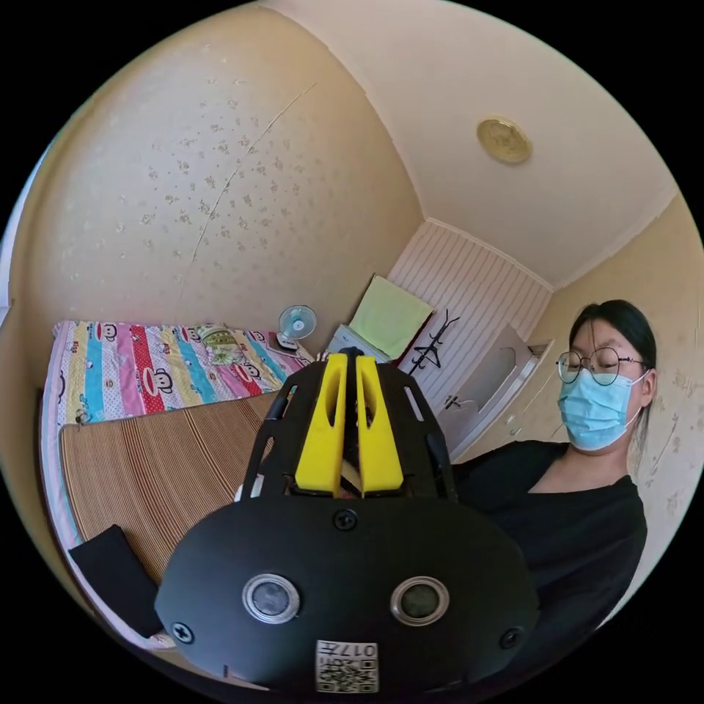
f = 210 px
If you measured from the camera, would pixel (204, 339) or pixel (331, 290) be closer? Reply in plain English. Pretty sure it's pixel (204, 339).
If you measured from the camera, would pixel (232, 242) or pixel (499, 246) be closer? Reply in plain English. Pretty sure it's pixel (232, 242).
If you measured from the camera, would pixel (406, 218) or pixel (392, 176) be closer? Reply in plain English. Pretty sure it's pixel (392, 176).
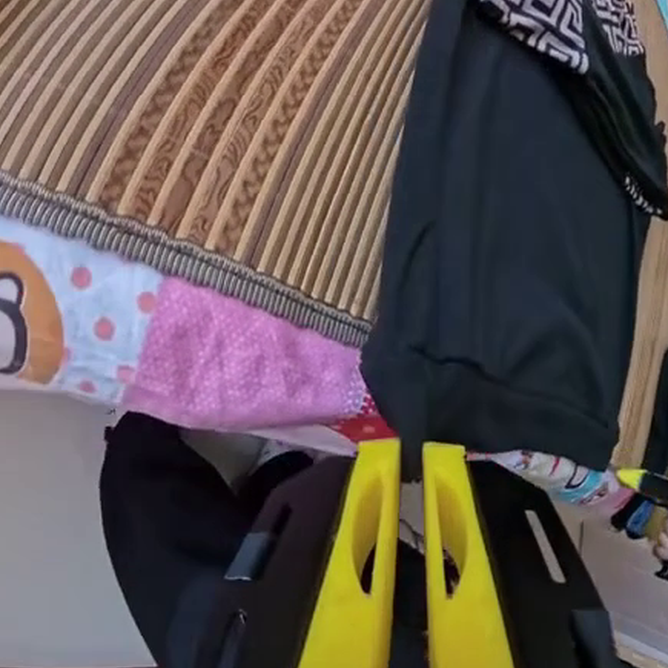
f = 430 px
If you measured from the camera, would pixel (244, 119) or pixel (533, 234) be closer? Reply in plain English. Pretty sure it's pixel (244, 119).
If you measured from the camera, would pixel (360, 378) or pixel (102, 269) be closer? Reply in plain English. Pretty sure it's pixel (102, 269).
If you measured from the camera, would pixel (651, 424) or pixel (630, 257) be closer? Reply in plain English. Pretty sure it's pixel (630, 257).
